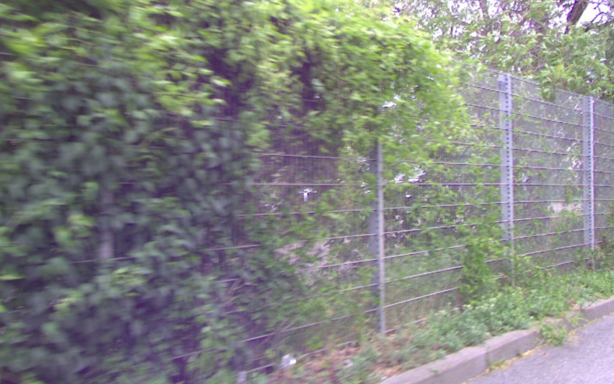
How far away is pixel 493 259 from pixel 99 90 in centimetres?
510

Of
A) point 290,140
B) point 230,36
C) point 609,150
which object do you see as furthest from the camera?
point 609,150

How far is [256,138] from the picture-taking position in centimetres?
387

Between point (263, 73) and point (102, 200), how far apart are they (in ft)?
4.10

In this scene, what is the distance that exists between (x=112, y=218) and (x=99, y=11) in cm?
102

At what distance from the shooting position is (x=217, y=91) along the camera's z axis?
11.4ft

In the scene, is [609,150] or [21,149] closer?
[21,149]

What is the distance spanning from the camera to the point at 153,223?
288 centimetres

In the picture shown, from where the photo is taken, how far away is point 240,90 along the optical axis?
11.0ft

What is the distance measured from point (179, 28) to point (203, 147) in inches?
26.1

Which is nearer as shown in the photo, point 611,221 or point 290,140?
point 290,140

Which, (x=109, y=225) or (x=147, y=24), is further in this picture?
(x=109, y=225)

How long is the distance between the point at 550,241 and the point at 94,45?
6.98 meters

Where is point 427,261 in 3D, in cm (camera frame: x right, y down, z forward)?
(139, 79, 676)

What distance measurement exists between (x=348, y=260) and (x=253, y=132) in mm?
4722

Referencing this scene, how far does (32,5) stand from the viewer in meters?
2.49

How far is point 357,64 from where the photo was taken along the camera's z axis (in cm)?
412

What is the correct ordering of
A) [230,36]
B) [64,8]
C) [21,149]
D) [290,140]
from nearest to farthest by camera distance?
1. [21,149]
2. [64,8]
3. [230,36]
4. [290,140]

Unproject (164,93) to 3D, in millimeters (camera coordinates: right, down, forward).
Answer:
(-750, -498, 2754)

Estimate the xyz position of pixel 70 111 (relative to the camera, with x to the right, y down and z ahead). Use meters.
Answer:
(-1.13, -0.37, 2.47)

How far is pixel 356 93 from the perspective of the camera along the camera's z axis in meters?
3.96

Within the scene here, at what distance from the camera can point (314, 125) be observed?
397cm

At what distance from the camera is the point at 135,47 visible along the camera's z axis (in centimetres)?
294
